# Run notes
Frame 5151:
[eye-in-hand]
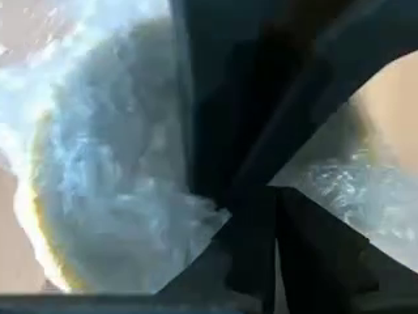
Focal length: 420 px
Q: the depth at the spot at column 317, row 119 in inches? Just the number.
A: 4.1
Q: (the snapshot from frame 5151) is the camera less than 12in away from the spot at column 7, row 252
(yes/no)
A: Yes
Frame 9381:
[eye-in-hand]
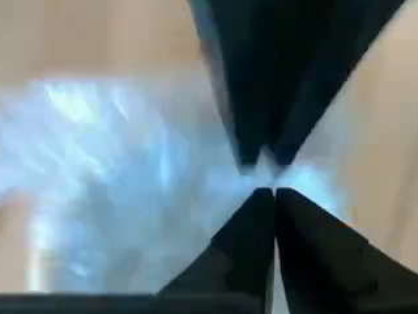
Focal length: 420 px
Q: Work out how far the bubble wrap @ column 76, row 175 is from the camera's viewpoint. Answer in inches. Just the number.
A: 9.0
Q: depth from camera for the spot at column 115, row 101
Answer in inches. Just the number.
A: 9.1
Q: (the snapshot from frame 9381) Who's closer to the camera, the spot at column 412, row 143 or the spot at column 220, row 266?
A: spot at column 220, row 266
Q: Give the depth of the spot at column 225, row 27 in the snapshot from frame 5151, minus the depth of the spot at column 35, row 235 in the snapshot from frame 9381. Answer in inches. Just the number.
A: -5.3
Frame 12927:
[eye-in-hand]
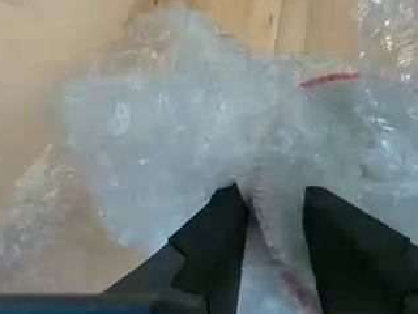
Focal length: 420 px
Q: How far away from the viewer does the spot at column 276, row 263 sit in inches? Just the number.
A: 4.4
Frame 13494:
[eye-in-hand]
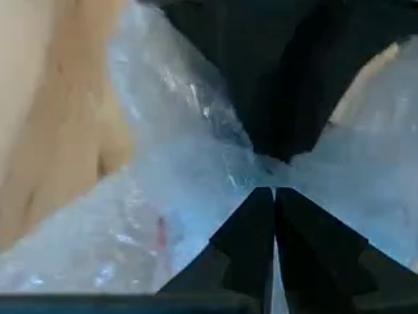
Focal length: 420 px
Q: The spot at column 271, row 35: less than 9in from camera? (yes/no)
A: Yes
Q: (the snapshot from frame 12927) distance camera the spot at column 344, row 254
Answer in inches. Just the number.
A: 3.1
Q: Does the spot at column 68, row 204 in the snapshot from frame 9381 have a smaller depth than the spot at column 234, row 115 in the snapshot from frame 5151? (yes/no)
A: No
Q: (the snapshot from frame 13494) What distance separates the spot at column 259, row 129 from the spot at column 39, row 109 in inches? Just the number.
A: 7.6
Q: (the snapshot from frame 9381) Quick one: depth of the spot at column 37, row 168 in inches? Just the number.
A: 8.9
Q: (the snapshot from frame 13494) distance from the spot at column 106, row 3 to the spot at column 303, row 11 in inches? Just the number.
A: 10.6
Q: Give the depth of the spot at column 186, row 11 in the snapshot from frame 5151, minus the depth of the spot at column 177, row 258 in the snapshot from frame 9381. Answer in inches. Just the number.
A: -5.9
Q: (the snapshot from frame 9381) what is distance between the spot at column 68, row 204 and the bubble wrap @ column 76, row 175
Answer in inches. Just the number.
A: 0.6
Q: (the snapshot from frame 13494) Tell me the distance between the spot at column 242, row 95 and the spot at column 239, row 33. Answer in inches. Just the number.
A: 0.8
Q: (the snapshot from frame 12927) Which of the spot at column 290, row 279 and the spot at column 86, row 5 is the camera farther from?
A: spot at column 86, row 5
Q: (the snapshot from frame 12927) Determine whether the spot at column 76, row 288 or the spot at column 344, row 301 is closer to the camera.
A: spot at column 344, row 301
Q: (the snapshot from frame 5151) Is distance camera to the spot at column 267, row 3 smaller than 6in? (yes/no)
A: Yes
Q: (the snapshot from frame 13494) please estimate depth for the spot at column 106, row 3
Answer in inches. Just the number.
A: 13.5
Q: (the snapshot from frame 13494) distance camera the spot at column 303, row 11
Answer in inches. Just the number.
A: 4.5
